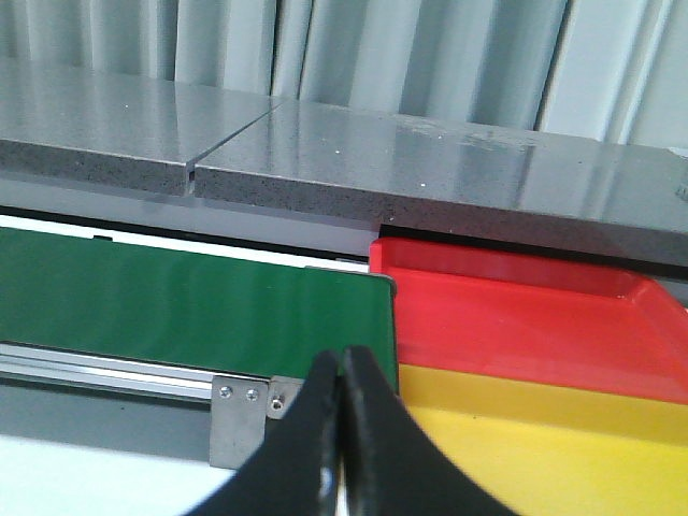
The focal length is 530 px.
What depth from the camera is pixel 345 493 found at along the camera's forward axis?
96mm

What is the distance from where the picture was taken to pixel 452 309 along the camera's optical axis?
55.0 cm

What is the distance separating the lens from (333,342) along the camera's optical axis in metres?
0.351

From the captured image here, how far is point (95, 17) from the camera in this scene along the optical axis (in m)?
1.179

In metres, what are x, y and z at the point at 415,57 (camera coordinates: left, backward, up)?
(-0.166, -1.176, 0.416)

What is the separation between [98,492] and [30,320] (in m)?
0.113

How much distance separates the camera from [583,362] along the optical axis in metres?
0.484

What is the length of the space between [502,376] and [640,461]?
107 millimetres

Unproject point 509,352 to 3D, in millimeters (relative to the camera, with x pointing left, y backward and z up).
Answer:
(-154, -486, -97)

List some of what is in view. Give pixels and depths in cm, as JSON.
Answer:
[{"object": "yellow tray", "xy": [559, 431], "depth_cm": 39.4}, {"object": "red tray", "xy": [516, 316], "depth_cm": 55.1}]

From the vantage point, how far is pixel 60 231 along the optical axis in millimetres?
627

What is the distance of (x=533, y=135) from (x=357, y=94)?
405 mm

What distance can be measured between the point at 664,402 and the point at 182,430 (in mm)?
346

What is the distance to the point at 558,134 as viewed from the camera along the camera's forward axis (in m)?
1.143

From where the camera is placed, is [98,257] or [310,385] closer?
[310,385]

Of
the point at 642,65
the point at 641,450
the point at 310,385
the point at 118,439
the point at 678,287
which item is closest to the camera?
the point at 310,385

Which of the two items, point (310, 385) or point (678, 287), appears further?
point (678, 287)

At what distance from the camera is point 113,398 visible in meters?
0.374
